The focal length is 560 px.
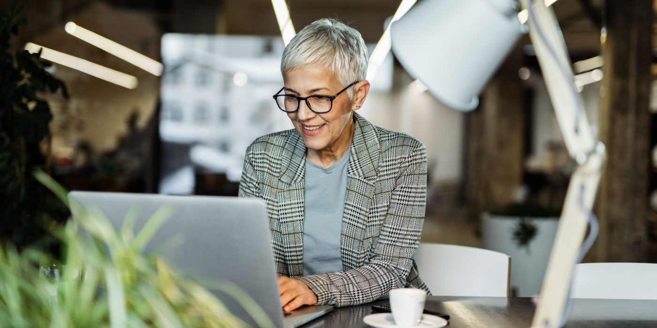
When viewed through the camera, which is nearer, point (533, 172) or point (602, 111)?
point (602, 111)

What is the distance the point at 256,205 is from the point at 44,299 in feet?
0.98

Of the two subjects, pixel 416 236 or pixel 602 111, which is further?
pixel 602 111

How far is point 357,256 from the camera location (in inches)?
62.6

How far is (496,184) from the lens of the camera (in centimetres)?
1084

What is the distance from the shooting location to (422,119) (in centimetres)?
981

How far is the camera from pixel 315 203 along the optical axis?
1681 millimetres

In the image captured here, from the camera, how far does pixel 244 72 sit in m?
5.46

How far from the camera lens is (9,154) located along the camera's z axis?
8.90ft

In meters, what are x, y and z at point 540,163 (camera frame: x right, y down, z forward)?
(5.20, -0.02, 13.62)

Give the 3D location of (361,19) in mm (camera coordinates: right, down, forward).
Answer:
(380, -1665, 6395)

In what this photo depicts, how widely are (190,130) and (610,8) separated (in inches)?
151

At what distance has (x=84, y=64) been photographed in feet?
15.7

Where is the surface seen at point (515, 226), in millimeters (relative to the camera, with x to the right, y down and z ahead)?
(1352, 451, 4031)

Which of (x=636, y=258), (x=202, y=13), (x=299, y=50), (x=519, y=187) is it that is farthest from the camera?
(x=519, y=187)

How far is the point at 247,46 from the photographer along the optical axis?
18.0 feet

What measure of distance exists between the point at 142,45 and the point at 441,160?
357 inches

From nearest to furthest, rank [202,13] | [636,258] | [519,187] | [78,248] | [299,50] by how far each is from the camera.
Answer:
[78,248], [299,50], [636,258], [202,13], [519,187]

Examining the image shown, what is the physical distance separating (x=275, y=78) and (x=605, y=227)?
10.7 ft

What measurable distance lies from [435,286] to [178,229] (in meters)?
1.12

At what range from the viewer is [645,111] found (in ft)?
14.4

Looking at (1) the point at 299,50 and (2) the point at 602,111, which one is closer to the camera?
(1) the point at 299,50

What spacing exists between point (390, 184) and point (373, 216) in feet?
0.36
